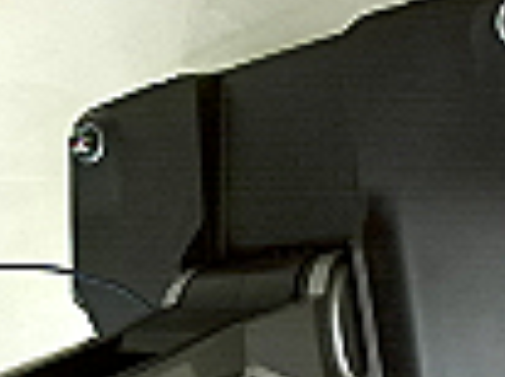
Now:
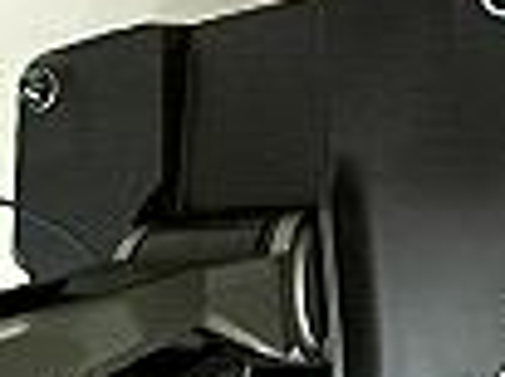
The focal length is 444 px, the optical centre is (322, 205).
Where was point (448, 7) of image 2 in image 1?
[467, 43]
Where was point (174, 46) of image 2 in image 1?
[206, 95]
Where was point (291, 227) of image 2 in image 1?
[326, 270]
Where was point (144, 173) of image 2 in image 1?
[187, 218]
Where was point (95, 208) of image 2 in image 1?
[144, 252]
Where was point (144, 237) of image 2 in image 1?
[190, 281]
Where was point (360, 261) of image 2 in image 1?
[396, 298]
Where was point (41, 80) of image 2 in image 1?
[89, 134]
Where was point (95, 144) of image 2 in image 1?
[140, 192]
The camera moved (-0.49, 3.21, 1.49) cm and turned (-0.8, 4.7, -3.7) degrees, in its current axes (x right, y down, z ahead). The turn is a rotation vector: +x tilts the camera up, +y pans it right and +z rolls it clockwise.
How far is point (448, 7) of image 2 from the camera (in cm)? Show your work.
Same point in image 1: (467, 43)
Lens distortion: small
Corrected for the turn = (467, 43) rotated by (0.8, -4.7, 3.7) degrees = (438, 48)
Shift in y = 48 − 7 = 41 px
Pixels from centre = 48 − 205 = -157 px
Depth = (focal length × move down − pixels from centre × move ahead) ÷ shift = (444 × 3.21 − (-157) × 1.49) ÷ 41 = (1425.24 − (-233.93)) ÷ 41 = 1659.17 ÷ 41 = 40.5 cm
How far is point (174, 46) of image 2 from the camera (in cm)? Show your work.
Same point in image 1: (206, 95)
Lens distortion: small
Corrected for the turn = (206, 95) rotated by (0.8, -4.7, 3.7) degrees = (174, 77)
Shift in y = 77 − 46 = 31 px
Pixels from centre = 77 − 205 = -128 px
Depth = (focal length × move down − pixels from centre × move ahead) ÷ shift = (444 × 3.21 − (-128) × 1.49) ÷ 31 = (1425.24 − (-190.72)) ÷ 31 = 1615.96 ÷ 31 = 52.1 cm
